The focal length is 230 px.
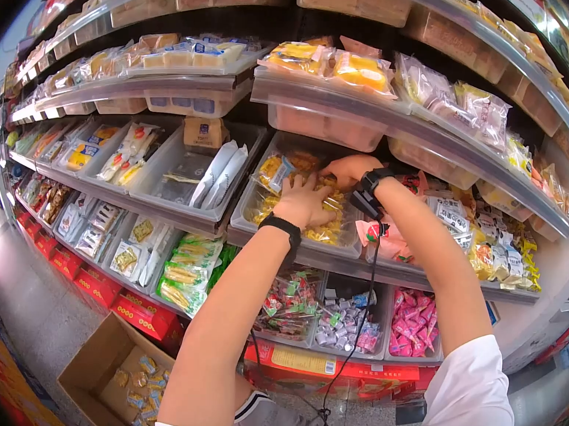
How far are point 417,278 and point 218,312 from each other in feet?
1.212

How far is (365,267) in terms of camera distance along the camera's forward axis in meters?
0.387

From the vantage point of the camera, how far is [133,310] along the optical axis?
70.7 cm

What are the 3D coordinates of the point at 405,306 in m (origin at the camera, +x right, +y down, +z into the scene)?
(0.398, 0.308, 0.623)

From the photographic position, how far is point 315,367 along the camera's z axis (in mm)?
566

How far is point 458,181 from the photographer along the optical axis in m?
0.351

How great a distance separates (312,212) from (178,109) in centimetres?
33.4

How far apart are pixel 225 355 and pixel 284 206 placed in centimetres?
23.5

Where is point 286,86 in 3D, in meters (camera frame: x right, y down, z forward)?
(0.001, -0.194, 0.308)

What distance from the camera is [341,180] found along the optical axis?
0.450 m

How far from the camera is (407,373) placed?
0.568 m

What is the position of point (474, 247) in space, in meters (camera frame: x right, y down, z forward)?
(0.417, 0.072, 0.362)

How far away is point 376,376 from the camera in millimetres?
571

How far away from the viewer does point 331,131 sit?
370 mm

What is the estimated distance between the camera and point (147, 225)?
29.58 inches

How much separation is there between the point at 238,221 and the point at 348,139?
24.5cm

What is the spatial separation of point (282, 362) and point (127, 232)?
28.72 inches

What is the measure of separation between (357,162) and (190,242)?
0.589m

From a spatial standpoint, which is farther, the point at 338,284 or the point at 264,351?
the point at 338,284
